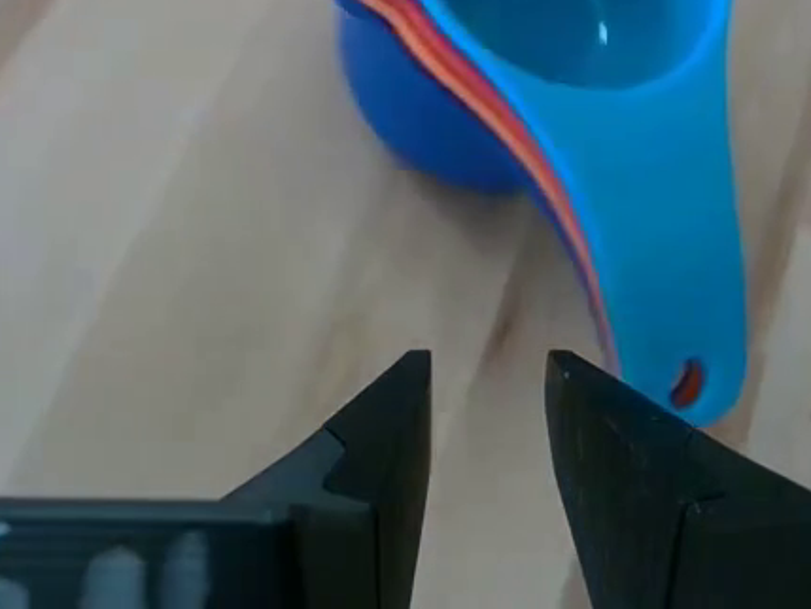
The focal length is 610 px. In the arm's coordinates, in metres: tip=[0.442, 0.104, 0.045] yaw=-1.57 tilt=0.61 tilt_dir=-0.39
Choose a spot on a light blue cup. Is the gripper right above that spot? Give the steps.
Light blue cup: pixel (581, 10)
Spot straight below the gripper: (429, 388)
Offset right in the image ≈ 0.030 m
Offset up in the image ≈ 0.091 m
Image right, in the arm's axes = (cos(yaw), sin(yaw)) = (cos(-1.57), sin(-1.57)) = (0.001, -1.000)
Image up, in the arm's axes = (-sin(yaw), cos(yaw)) = (1.000, 0.001)
Move = offset right × image right + offset up × image up = 0.030 × (0.001, -1.000) + 0.091 × (1.000, 0.001) = (0.091, -0.030) m
Goal = tip + move = (0.442, 0.104) + (0.091, -0.030) = (0.533, 0.074) m
Distance to move = √(0.091² + (-0.030)²) = 0.096 m
Lined up (within 0.02 m)? 0.096 ≥ 0.02, so no
